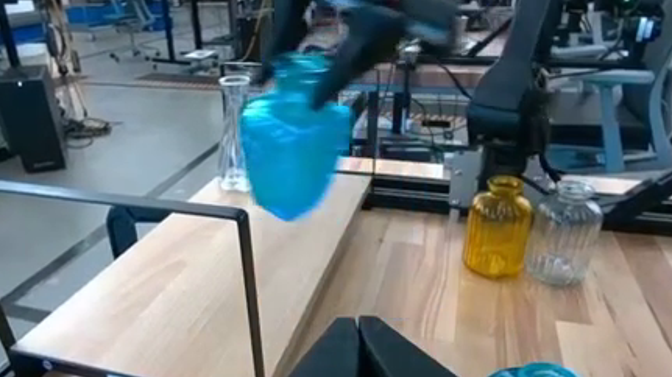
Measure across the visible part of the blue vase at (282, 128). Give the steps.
Actual span ≈ 7.9 cm
Endpoints: (246, 109), (338, 157)
Apparent span = √((338 − 246)² + (157 − 109)²) = 104 px
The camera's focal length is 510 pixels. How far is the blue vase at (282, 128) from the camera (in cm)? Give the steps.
Distance from the camera = focal length × actual span ÷ apparent span = 510 × 7.9 ÷ 104 = 38.7 cm
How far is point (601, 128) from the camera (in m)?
1.826
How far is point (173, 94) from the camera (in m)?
4.888
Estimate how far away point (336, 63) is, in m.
0.363
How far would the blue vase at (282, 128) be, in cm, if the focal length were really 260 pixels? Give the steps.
Distance from the camera = focal length × actual span ÷ apparent span = 260 × 7.9 ÷ 104 = 19.8 cm
